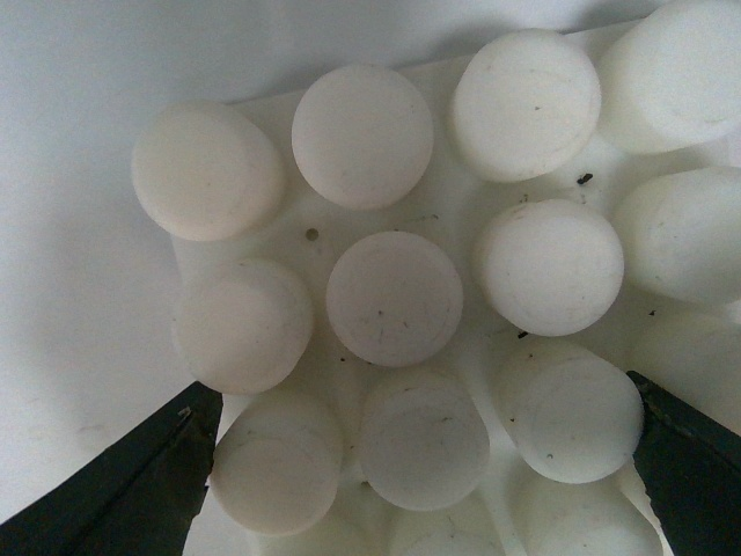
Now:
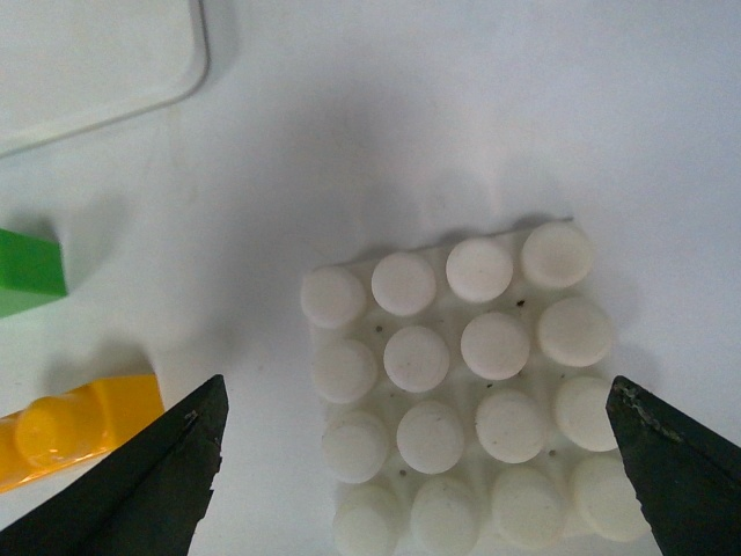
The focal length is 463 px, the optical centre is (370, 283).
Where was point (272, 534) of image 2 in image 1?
out of view
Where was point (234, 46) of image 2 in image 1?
out of view
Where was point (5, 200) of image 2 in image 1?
out of view
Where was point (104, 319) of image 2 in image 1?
out of view
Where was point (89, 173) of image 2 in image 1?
out of view
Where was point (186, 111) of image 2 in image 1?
out of view
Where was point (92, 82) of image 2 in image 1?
out of view
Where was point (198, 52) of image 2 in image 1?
out of view
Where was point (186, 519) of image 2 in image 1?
on the gripper
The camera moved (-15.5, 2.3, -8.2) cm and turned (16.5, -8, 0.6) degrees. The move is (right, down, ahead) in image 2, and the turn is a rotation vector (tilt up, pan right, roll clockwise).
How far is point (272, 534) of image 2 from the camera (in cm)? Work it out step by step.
Same point in image 1: out of view, so can't triangulate
Estimated depth ≈ 20.3 cm
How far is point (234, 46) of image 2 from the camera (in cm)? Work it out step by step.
Same point in image 1: out of view, so can't triangulate
Estimated depth ≈ 24.2 cm
